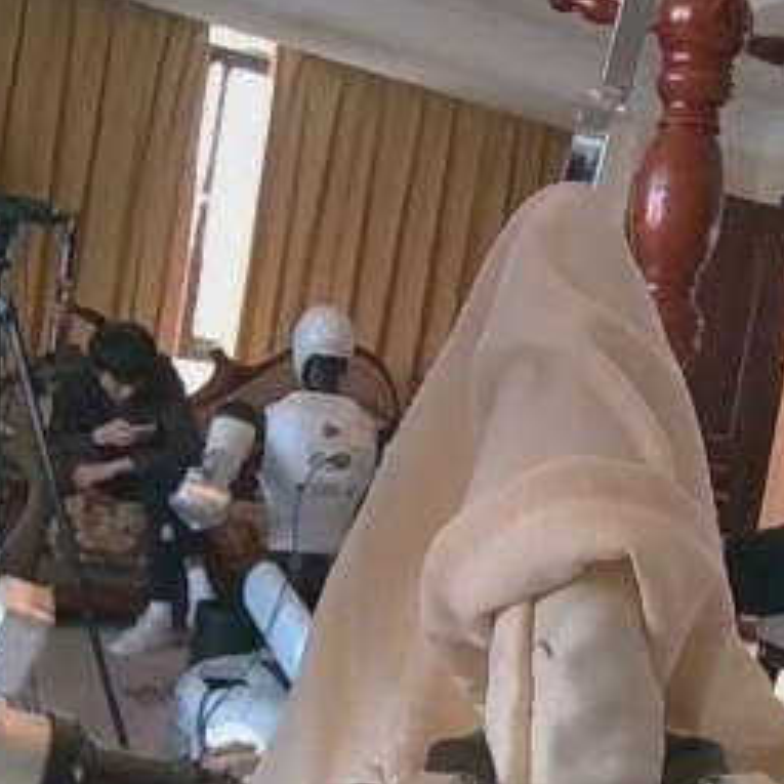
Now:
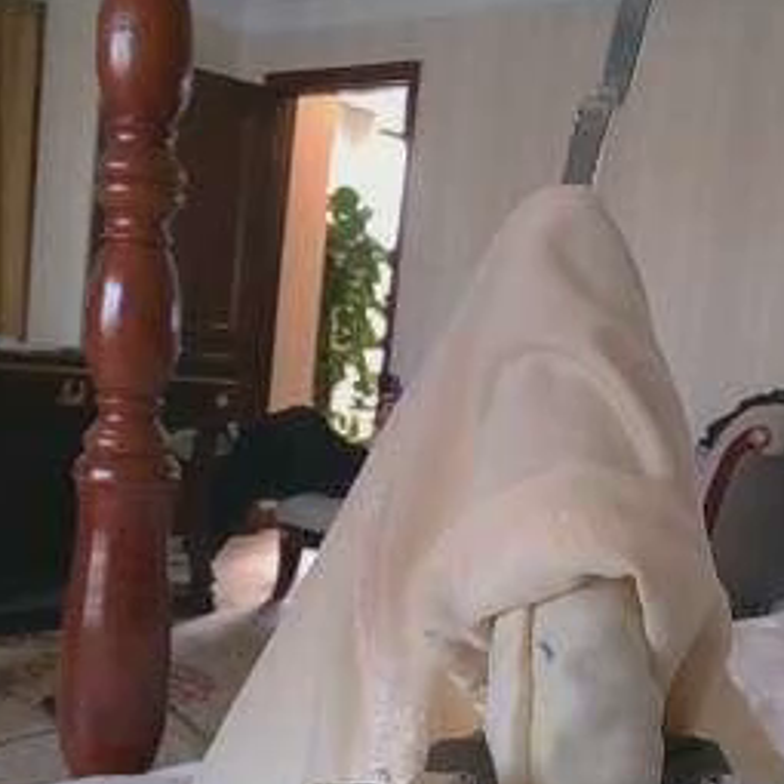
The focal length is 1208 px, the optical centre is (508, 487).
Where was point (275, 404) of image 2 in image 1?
[764, 521]
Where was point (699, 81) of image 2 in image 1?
out of view
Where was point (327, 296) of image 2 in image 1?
out of view
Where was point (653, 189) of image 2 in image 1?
out of view
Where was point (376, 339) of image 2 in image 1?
out of view
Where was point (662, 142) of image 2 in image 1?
out of view
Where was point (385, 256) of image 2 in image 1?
out of view
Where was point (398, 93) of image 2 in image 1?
out of view
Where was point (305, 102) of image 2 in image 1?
out of view
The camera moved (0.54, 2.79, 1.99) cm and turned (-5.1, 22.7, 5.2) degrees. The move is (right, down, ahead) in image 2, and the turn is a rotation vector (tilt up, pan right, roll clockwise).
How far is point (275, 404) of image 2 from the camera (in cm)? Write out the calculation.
Match in image 1: (764, 521)
Lens distortion: small
With the camera's turn undone = (764, 521) rotated by (5.1, -22.7, -5.2) degrees = (276, 411)
Disparity in y = 411 − 404 = 7 px, too small to triangulate
Depth by eye ≈ 579.1 cm
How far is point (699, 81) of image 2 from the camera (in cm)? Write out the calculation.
Match in image 1: out of view, so can't triangulate
Depth by eye ≈ 412.9 cm
